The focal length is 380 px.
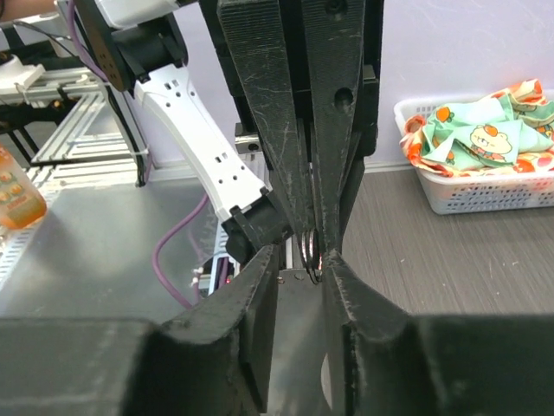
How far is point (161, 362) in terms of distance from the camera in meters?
0.045

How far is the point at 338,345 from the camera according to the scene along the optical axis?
9.5 cm

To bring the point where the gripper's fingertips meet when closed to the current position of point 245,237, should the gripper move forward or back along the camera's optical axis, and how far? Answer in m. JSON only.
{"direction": "forward", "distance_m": 0.313}

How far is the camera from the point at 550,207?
60.1 cm

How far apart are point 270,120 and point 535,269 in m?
0.548

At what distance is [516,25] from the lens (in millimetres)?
615

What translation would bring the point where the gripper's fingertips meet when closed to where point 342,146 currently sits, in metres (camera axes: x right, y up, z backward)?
(0.018, 0.045, -0.002)

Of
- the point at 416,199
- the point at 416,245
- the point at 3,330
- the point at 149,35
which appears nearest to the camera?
the point at 3,330

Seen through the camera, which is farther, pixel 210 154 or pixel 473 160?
pixel 473 160

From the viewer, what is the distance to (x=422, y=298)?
20.10 inches

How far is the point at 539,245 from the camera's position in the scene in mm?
550

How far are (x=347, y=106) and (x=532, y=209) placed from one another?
614 millimetres

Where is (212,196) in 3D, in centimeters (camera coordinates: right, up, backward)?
(-7.8, 1.4, -46.9)

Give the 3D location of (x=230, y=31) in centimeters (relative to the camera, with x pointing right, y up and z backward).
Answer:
(-1.6, 6.3, -13.7)

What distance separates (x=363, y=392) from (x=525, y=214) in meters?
0.673

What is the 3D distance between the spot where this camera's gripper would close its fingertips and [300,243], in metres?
0.011

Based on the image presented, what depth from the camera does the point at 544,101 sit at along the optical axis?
0.657 m

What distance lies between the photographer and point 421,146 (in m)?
0.551

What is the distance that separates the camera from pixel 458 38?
635 mm

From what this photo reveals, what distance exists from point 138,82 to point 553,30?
2.260 ft

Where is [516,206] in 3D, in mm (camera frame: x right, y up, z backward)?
(401, 2, -595)

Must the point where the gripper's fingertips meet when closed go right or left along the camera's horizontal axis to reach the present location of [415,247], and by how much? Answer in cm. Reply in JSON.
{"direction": "right", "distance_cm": 21.1}

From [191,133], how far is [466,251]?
43.7 centimetres

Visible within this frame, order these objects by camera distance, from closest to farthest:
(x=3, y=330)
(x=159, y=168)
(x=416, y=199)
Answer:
(x=3, y=330) < (x=416, y=199) < (x=159, y=168)

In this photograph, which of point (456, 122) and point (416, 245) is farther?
point (456, 122)

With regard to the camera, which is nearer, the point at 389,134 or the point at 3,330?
the point at 3,330

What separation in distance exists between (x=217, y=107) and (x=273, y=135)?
0.609 meters
